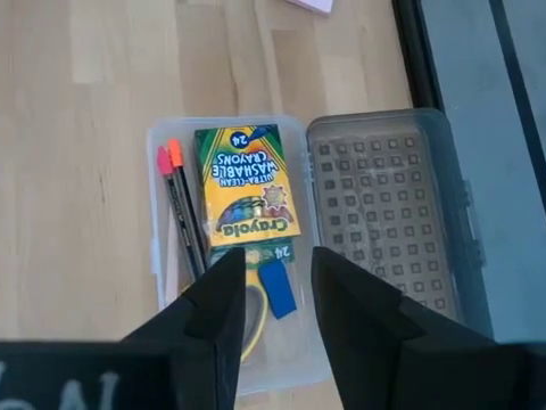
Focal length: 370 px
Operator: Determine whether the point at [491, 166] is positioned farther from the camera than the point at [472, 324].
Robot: Yes
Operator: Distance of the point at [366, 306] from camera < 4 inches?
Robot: Yes
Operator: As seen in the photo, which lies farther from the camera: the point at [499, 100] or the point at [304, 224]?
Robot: The point at [499, 100]
